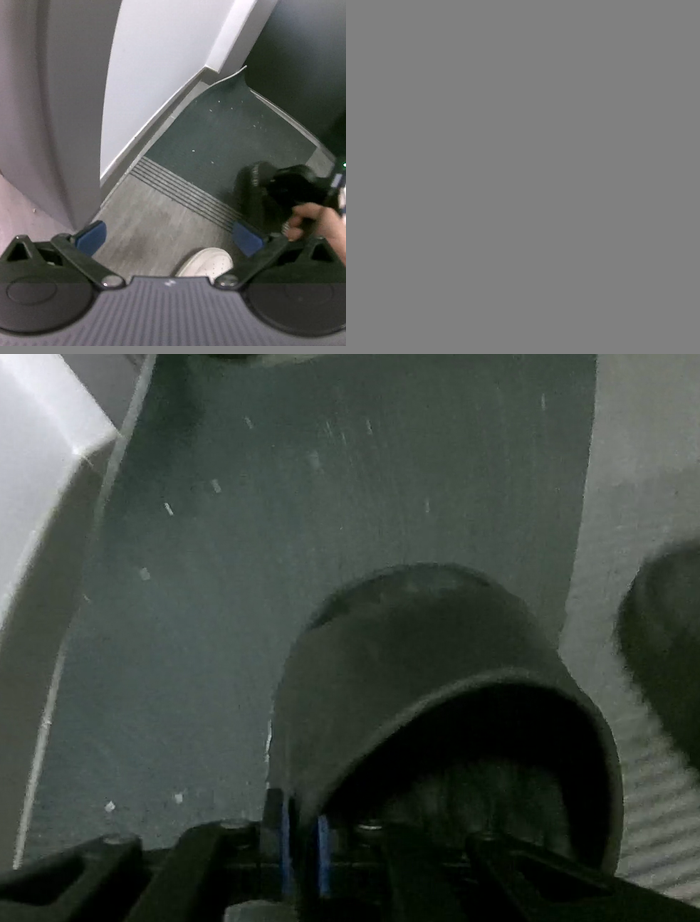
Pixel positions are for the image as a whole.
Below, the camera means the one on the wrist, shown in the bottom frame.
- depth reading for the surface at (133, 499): 0.590 m
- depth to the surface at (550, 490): 0.377 m
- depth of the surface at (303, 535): 0.446 m
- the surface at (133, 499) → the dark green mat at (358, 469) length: 0.290 m
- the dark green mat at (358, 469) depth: 0.481 m
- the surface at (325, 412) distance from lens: 0.584 m
